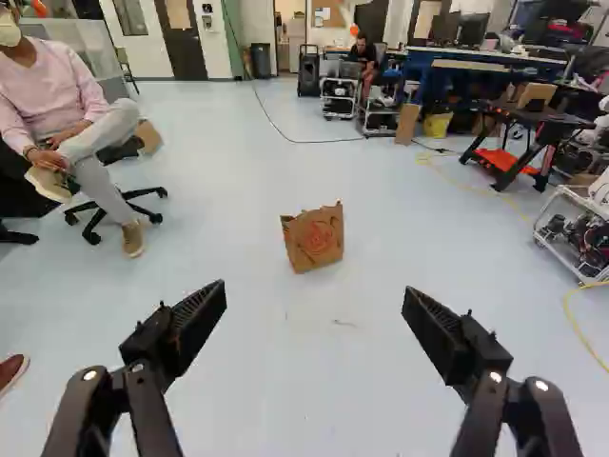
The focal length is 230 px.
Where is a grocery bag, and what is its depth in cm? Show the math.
Pixel: (314, 239)
Opposite edges: (285, 246), (343, 229)
Apparent size = sqrt((343 - 285)^2 + (246 - 229)^2) = 60 px
Actual size ≈ 33.3 cm
Distance from the camera = focal length * actual size / apparent size = 230 * 33.3 / 60 = 127.6 cm
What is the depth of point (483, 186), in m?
2.117
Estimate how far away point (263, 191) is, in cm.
195.7
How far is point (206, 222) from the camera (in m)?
1.617
